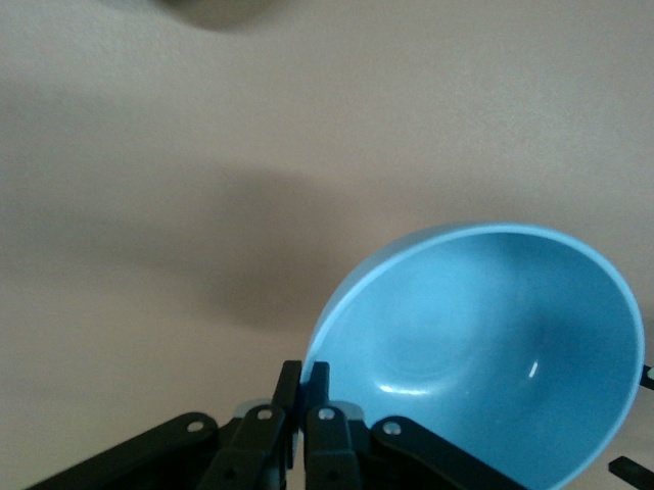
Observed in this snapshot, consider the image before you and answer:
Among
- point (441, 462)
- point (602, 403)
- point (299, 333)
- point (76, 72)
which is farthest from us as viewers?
point (299, 333)

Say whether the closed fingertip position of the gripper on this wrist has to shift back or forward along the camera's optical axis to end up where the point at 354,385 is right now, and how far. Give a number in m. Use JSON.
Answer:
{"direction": "forward", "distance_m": 0.023}

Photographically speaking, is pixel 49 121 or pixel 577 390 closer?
pixel 577 390

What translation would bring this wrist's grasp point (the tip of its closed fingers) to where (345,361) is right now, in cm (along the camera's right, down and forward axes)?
(1.8, -1.0, 2.0)

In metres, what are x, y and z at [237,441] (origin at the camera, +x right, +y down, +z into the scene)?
(-0.024, 0.050, 0.103)

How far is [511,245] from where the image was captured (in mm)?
165

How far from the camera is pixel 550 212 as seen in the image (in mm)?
338

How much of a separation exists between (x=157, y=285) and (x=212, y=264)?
5.1 cm

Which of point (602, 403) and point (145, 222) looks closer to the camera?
point (602, 403)

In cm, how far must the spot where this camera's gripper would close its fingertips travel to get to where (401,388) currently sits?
5.7

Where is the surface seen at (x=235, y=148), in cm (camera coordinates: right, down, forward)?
(-7.4, -7.9, 30.8)

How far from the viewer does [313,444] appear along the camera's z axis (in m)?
0.10

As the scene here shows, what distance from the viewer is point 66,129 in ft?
0.97

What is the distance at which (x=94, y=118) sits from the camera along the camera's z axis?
29.6 cm

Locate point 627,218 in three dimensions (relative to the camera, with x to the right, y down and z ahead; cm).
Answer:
(26.0, -2.7, 34.3)

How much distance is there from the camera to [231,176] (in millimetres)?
315

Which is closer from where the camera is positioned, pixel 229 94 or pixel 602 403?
pixel 602 403

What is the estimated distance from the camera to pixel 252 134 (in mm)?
306

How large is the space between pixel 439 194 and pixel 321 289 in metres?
0.13

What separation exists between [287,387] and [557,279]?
4.57 inches

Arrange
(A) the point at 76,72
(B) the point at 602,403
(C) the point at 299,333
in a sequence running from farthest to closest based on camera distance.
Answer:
1. (C) the point at 299,333
2. (A) the point at 76,72
3. (B) the point at 602,403

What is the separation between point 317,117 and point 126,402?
1.042 ft

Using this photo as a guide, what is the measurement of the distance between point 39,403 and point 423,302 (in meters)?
0.39

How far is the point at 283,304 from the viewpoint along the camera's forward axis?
0.35 metres

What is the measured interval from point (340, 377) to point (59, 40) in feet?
0.99

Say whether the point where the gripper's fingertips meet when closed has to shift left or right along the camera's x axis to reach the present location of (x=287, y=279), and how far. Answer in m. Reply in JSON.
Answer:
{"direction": "left", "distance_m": 0.027}

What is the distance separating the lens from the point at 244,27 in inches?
11.11
